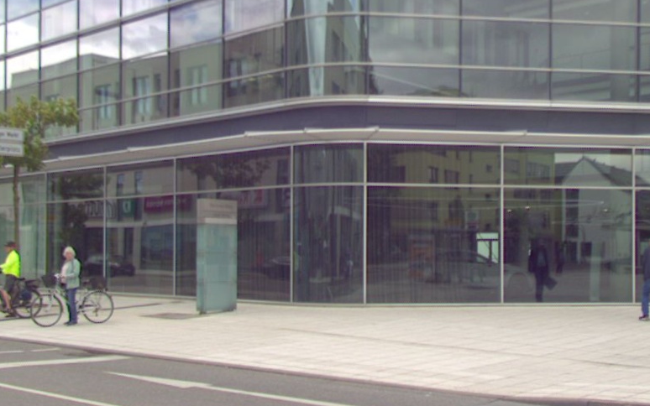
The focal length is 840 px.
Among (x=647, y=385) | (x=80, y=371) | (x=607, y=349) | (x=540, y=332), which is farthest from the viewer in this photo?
(x=540, y=332)

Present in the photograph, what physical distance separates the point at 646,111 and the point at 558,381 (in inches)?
550

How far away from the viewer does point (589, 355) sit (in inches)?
529

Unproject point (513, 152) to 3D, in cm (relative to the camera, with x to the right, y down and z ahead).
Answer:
(522, -136, 2333)

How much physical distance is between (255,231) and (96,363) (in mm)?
20601

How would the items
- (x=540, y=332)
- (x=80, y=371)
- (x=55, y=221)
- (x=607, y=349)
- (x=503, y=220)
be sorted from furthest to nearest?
(x=55, y=221) > (x=503, y=220) > (x=540, y=332) > (x=607, y=349) > (x=80, y=371)

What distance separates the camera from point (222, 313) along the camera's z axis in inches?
809

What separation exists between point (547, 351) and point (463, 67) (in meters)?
9.46

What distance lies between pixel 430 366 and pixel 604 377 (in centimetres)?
240

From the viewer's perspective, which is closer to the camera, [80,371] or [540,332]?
[80,371]

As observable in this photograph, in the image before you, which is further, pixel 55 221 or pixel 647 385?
pixel 55 221

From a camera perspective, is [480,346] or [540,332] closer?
[480,346]

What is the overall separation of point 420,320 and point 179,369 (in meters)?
8.00

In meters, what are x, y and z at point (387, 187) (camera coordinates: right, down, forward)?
(1.59, -0.39, 21.34)

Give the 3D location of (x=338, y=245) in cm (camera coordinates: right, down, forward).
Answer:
(34, 107, 2139)

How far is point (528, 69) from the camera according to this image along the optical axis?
21701 millimetres

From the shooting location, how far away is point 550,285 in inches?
995

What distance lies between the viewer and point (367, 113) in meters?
21.3

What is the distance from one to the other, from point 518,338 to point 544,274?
999cm

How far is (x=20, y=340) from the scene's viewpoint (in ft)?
52.2

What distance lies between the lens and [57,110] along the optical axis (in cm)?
2238

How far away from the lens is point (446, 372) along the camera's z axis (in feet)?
37.6

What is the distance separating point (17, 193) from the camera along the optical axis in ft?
77.4
